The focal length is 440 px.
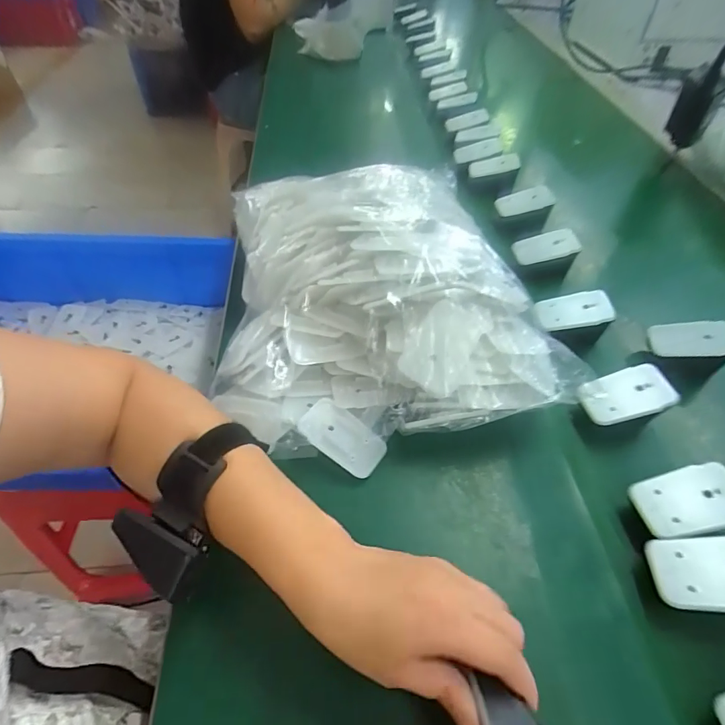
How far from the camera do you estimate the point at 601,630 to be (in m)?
0.27

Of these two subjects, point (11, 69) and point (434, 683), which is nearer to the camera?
point (434, 683)

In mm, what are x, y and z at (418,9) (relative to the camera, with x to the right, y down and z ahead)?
(129, -812, 1017)

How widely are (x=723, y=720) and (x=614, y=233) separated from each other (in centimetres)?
68.6

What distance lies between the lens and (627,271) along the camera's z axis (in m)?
0.73

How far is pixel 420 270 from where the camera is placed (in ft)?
1.14

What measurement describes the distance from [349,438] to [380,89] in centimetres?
91.4

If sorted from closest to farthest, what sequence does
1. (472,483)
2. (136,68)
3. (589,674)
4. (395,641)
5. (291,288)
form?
(395,641) → (589,674) → (472,483) → (291,288) → (136,68)

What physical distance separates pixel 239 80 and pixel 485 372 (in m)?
1.19

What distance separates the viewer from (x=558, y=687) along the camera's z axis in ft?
0.87

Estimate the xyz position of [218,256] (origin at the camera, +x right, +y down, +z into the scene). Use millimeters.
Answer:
(-238, -175, 733)

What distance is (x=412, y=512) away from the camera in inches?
13.04

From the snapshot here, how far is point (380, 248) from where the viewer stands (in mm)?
368

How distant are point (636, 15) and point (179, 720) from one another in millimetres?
1152

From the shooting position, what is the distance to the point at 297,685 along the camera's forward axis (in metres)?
0.26

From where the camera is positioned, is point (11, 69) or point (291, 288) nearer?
point (291, 288)

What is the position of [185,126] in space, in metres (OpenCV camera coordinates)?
(-0.733, -0.977, 1.834)

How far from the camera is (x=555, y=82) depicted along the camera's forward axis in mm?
1035

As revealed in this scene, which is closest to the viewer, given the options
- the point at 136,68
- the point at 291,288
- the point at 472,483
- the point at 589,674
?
the point at 589,674

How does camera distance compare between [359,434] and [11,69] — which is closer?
[359,434]

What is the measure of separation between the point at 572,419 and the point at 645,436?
0.213 ft

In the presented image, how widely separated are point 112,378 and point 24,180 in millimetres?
2006

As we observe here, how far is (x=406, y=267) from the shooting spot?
34.9 cm
